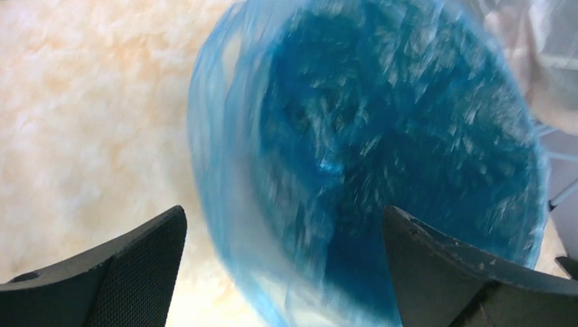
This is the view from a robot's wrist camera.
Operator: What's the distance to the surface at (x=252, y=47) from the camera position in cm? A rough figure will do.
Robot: About 20 centimetres.
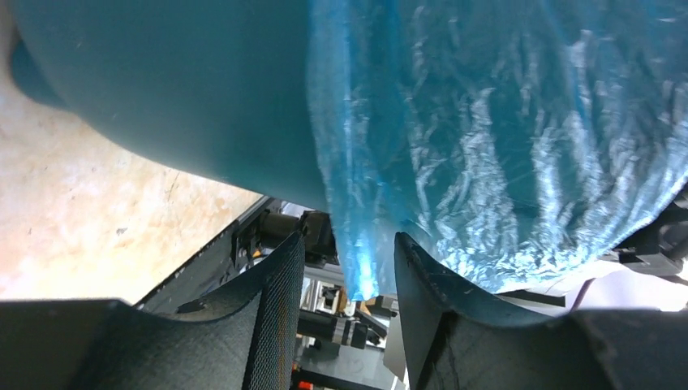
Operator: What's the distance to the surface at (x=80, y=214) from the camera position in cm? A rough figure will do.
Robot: About 23 centimetres.
